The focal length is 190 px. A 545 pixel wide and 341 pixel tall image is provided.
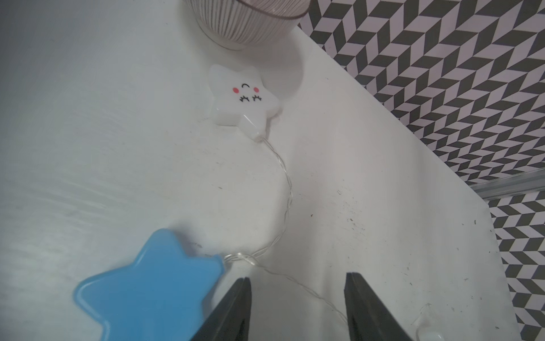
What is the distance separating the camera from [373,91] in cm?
35.8

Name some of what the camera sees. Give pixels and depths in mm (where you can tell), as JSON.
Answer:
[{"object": "blue star", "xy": [151, 283], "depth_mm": 97}, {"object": "white star", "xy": [243, 100], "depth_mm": 163}, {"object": "thin wire", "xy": [291, 190]}]

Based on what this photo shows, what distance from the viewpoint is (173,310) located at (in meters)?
0.068

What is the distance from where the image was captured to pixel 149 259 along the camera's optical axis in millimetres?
99

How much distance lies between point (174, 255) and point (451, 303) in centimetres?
36.7

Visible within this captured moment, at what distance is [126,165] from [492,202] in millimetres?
727

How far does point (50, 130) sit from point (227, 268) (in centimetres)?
12.3

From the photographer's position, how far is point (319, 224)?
184 millimetres

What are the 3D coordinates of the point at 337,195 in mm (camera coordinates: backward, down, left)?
(-210, 22, -67)

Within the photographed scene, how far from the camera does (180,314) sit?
6.9 cm

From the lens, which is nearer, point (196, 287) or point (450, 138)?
point (196, 287)

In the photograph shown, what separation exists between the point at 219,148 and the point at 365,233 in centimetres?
17.8

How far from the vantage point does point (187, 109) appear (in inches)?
5.81

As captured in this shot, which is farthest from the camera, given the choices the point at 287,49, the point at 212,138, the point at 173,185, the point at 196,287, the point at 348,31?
the point at 348,31

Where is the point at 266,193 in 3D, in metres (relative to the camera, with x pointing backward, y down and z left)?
(-0.163, 0.016, 0.008)

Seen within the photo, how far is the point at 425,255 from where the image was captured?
0.269m

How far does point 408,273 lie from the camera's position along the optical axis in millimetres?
234
